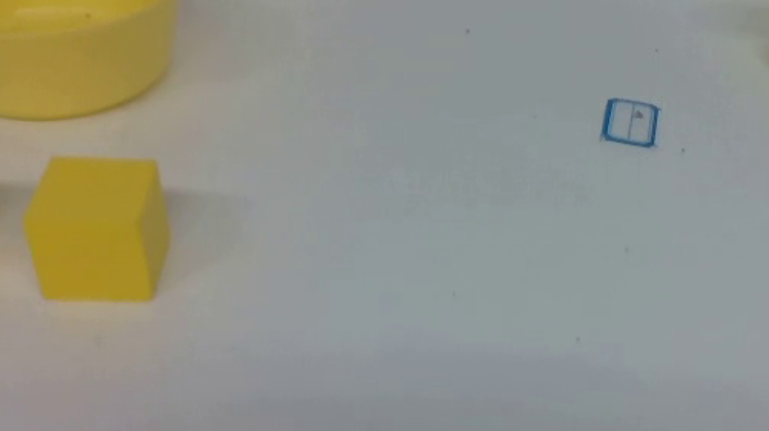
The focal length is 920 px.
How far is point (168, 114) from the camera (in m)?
0.419
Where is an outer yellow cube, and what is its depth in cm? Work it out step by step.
Location: (97, 227)
Edge pixels: (26, 229), (168, 229)
Size in pixels = 168 - 26 = 142 px
Actual size ≈ 5.0 cm
Distance = focal length × actual size / size in pixels = 920 × 5.0 / 142 = 32.4 cm
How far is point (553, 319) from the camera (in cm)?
34.6
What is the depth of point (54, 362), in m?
0.307
